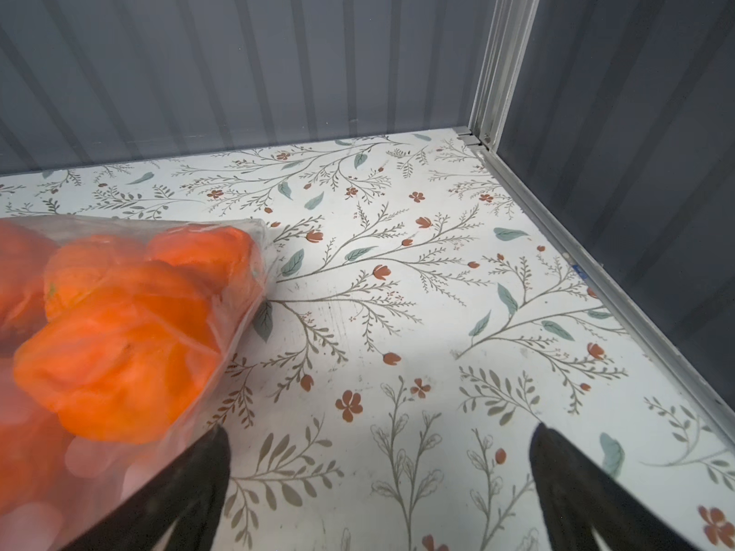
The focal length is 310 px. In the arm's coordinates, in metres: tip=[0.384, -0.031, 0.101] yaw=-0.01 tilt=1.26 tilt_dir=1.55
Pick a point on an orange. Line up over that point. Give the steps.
Orange: pixel (116, 362)
Spot straight below the gripper: (381, 510)
Error right in the picture ≈ -0.112 m
Error up in the picture ≈ 0.032 m
Picture right, in the arm's axes = (cos(yaw), sin(yaw)) = (cos(-0.01), sin(-0.01)) = (1.000, -0.010)
Picture up, in the arm's axes = (-sin(yaw), cos(yaw)) = (0.010, 1.000)
Move = error right · picture right + error up · picture up = -0.112 · (1.000, -0.010) + 0.032 · (0.010, 1.000) = (-0.112, 0.033) m
Target = tip + move = (0.384, -0.031) + (-0.112, 0.033) = (0.272, 0.002) m
Distance to move = √((-0.112)² + 0.033²) = 0.117 m
Lined up before the move (within 0.02 m)? 0.117 ≥ 0.02, so no
